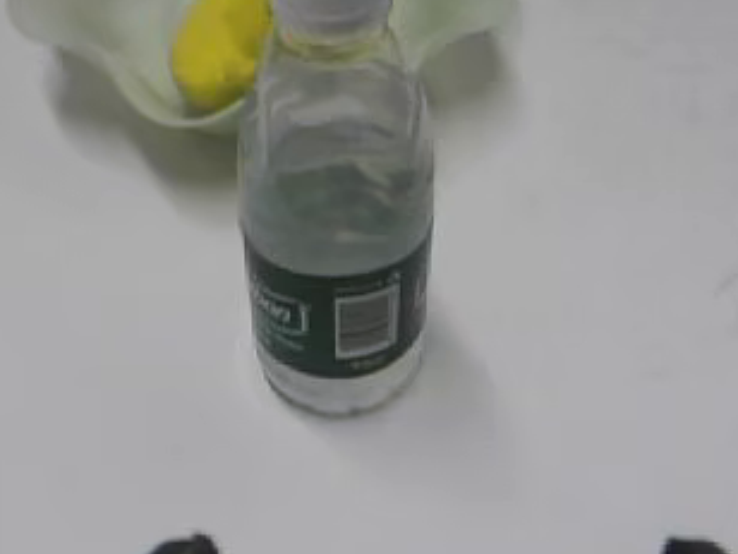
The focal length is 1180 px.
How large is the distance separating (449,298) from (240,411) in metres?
0.09

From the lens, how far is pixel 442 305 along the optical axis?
0.43 meters

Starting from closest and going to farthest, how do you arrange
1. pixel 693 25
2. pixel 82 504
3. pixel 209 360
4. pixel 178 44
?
pixel 82 504
pixel 209 360
pixel 178 44
pixel 693 25

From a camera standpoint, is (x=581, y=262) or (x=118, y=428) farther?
(x=581, y=262)

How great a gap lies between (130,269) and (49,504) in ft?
0.32

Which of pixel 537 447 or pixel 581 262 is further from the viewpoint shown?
pixel 581 262

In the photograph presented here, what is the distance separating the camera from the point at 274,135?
0.32 metres

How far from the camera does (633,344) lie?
41.9 cm

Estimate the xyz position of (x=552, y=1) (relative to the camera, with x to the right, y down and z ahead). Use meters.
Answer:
(0.084, -0.126, 0.540)

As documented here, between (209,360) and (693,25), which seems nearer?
(209,360)

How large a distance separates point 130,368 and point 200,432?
37 mm

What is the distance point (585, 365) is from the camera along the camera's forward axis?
16.25 inches

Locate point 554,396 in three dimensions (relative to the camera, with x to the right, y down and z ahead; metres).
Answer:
(0.064, 0.042, 0.405)

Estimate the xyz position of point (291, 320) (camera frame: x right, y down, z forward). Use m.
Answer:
(-0.024, 0.013, 0.360)

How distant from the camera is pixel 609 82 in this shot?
0.51 meters

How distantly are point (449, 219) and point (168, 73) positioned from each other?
138 mm

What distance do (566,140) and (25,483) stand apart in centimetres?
24.9

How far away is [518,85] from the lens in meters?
0.50

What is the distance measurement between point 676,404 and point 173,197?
0.20 m

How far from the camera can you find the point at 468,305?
0.43 meters

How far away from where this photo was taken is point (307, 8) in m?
0.29

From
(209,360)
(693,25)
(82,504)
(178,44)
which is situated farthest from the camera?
(693,25)

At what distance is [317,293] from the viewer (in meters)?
0.35
